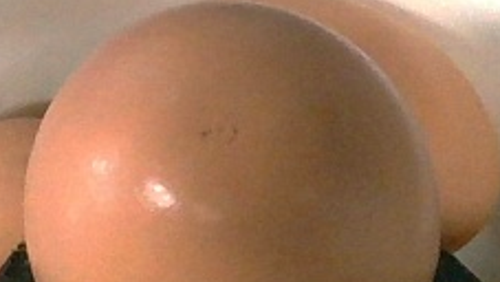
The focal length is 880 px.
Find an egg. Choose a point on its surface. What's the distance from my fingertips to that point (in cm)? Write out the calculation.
Where the fingertips would meet: at (202, 269), depth ~ 10.0 cm
Egg: at (232, 221), depth ~ 7.3 cm
Forward = object depth - fingertip depth = 7.3 - 10.0 = -2.7 cm
Right of the fingertips ~ 0.0 cm
Down from the fingertips ~ -1.0 cm
Total distance = sqrt(forward**2 + right**2 + down**2) = sqrt((-2.7)**2 + 0.0**2 + (-1.0)**2) = 2.9 cm
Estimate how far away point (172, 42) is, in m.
0.081
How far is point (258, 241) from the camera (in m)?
0.073
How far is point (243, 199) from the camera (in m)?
0.074
